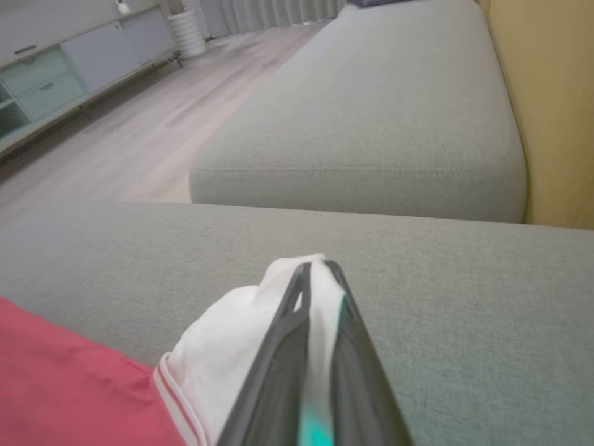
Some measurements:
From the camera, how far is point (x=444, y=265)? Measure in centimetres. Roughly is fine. 23
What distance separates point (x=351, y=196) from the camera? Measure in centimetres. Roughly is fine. 45
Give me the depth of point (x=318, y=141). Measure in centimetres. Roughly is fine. 49
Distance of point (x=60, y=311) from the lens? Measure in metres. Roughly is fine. 0.29
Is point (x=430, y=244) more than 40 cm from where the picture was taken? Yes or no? No.
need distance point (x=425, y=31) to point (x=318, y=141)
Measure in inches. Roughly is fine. 22
